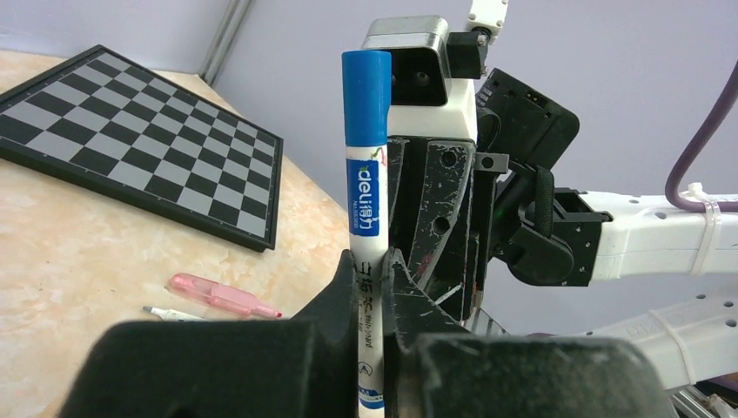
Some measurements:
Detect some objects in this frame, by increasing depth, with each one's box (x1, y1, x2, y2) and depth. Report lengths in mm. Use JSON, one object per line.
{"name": "white marker pen", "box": [143, 306, 207, 322], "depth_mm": 335}
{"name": "pink pen", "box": [167, 273, 282, 318], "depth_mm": 381}
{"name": "black chessboard", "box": [0, 45, 283, 252], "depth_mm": 452}

